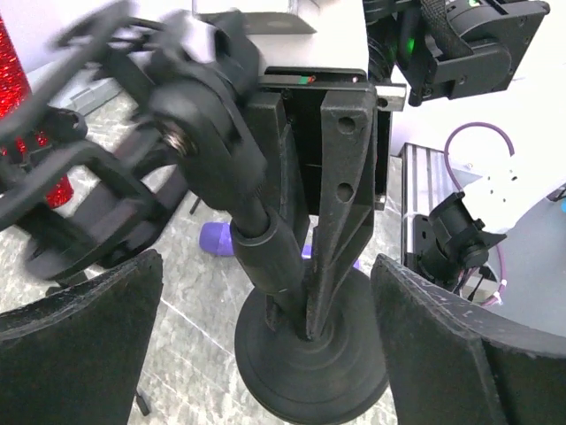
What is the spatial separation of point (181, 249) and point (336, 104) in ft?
1.464

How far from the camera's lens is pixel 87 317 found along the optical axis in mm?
91

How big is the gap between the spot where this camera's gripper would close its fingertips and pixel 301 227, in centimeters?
6.3

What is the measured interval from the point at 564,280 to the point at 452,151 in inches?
12.20

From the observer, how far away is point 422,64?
0.244 meters

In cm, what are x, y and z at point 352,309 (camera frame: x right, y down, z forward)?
(4.4, 6.1, 24.0)

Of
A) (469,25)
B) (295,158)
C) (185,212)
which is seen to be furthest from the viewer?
(185,212)

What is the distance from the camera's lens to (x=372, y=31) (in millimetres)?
232

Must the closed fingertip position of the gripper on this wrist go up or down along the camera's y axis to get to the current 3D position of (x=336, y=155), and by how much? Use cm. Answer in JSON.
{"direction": "up", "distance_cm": 4.4}

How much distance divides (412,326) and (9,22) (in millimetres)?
803

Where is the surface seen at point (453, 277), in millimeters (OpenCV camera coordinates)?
(251, 96, 560)

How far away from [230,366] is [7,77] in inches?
14.78

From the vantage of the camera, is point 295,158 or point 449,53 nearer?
point 295,158

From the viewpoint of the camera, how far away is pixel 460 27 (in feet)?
0.756

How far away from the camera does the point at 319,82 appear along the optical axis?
174mm

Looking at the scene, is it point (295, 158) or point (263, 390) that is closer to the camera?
point (295, 158)

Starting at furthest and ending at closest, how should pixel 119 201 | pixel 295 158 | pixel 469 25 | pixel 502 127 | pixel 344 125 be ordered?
pixel 502 127 → pixel 469 25 → pixel 295 158 → pixel 344 125 → pixel 119 201

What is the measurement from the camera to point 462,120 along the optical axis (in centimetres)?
72.8

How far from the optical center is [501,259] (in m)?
0.636

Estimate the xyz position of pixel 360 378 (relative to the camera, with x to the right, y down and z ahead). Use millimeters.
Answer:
(46, 99, 226)

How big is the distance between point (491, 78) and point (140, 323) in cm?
25.2

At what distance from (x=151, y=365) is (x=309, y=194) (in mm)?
362

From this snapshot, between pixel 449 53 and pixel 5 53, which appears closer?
pixel 449 53

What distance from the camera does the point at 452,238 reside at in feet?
1.641

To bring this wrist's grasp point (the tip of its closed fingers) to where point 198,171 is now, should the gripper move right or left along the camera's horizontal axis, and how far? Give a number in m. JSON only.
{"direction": "left", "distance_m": 0.018}

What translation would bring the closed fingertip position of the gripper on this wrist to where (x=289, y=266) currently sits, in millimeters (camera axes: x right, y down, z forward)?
(9, 3, 4)

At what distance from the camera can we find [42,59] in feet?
2.371
